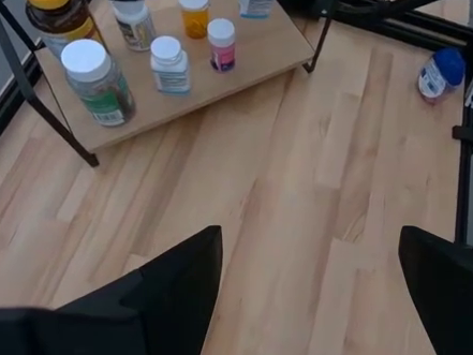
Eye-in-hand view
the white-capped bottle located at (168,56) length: 83 mm.
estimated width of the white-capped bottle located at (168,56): 49 mm.
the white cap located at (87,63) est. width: 50 mm.
